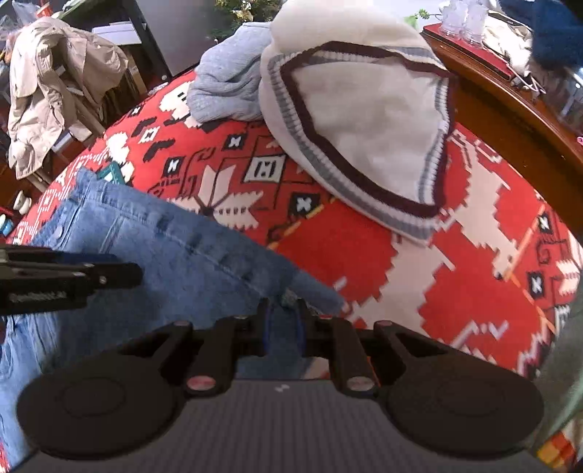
Which is farther away in this picture, the surface at column 177, row 179 or the surface at column 425, row 391? Tell me briefly. -> Looks like the surface at column 177, row 179.
how far is it the surface at column 270, row 113 to the surface at column 94, row 336
Tell me briefly. -> That's roughly 24 cm.
Please verify whether the lens is less than 41 cm from the surface at column 317, row 303. -> Yep
How far off is the surface at column 357, row 155 from whoever took this picture? Tell me briefly. -> 18 cm.
Estimate the distance between the camera and the surface at column 270, row 113. Tell me briefly. -> 20 cm or so.
The surface at column 94, row 336 — depth? Tell me briefly. -> Depth: 18 cm.
From this vantage point, how far off is the surface at column 124, row 303? Tell me briefly. -> Close to 19 cm.
